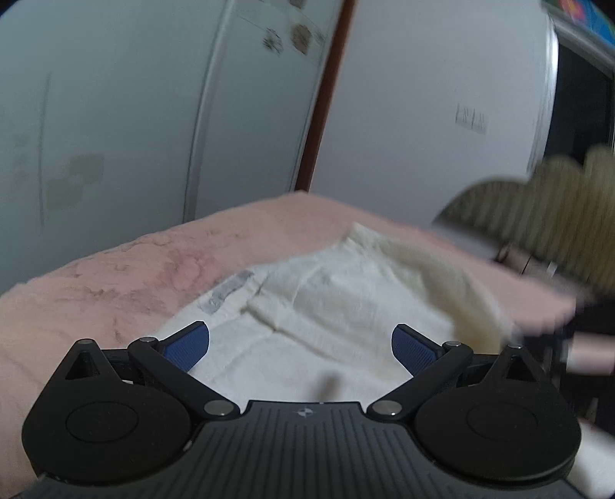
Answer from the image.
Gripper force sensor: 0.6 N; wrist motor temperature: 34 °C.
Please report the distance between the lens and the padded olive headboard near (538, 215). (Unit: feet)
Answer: Approx. 3.9 ft
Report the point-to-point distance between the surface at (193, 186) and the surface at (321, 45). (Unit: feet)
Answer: Approx. 3.6 ft
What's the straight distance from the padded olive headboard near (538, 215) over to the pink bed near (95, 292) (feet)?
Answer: Approx. 5.9 ft
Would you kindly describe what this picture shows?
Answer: A black two-fingered gripper with blue-tinted pads is in front of a bed with pink bedding and a crumpled white cloth, with a padded headboard and pale walls or panels behind.
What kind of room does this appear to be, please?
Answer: A bedroom.
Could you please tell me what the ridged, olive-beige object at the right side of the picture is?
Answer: It appears to be a padded headboard.
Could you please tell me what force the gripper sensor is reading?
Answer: The gripper force sensor is reading 0.6 N.
